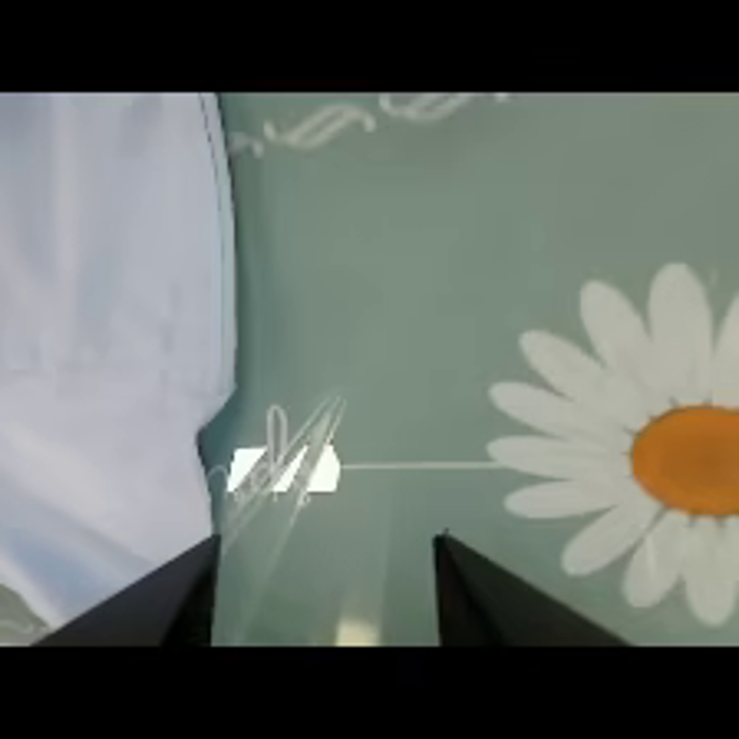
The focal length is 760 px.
farther from camera: the spot at pixel (578, 407) than the spot at pixel (397, 503)? Answer in JSON.
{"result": false}
Give the depth of the spot at pixel (569, 216) relative to the camera. Use metres. Answer in JSON.
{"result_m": 0.197}
how far away is the spot at pixel (404, 611) from the camera in this shot
Use metres. Answer in JSON.
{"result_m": 0.283}
